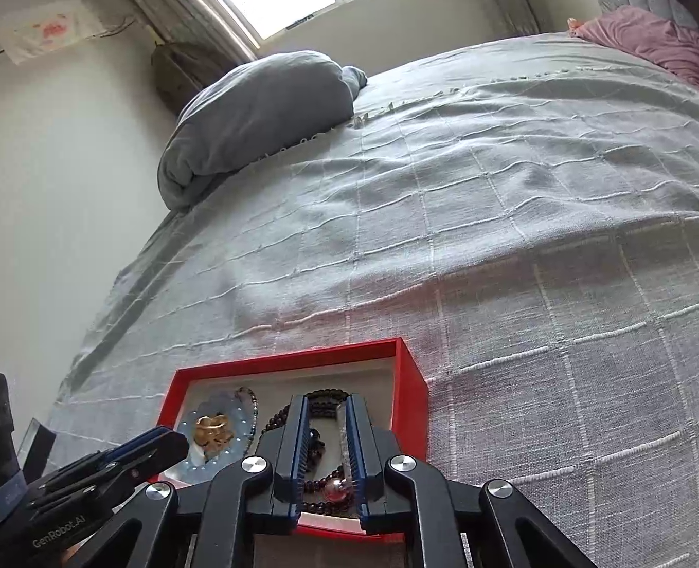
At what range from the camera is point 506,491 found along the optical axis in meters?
0.060

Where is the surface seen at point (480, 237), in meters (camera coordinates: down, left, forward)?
(-0.039, -0.105, 0.239)

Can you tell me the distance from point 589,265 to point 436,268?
114 millimetres

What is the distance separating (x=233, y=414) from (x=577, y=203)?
0.303 m

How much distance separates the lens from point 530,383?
14.9cm

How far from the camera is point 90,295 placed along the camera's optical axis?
3.661ft

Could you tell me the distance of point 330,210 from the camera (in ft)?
1.230

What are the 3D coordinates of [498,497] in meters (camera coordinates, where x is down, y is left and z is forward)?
(0.050, -0.038, 0.059)

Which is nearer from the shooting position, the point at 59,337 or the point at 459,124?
the point at 459,124

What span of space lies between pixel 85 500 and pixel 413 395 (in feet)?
0.528

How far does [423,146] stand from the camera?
40.6 centimetres

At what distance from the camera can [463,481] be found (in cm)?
13.1

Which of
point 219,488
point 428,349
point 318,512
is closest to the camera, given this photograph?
point 219,488

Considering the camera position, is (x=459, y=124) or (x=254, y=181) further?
(x=254, y=181)

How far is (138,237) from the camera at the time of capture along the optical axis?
4.735ft

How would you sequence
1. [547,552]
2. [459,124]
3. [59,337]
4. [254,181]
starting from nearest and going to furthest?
[547,552]
[459,124]
[254,181]
[59,337]

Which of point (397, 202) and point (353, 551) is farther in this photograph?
point (397, 202)

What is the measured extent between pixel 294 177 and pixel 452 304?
1.403 ft

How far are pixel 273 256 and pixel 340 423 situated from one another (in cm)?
26.6

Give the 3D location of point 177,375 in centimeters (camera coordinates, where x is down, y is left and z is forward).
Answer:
(6.7, 13.1, 21.0)

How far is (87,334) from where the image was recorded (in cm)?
60.6

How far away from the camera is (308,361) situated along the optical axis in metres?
0.171

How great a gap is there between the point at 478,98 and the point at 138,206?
1.727m
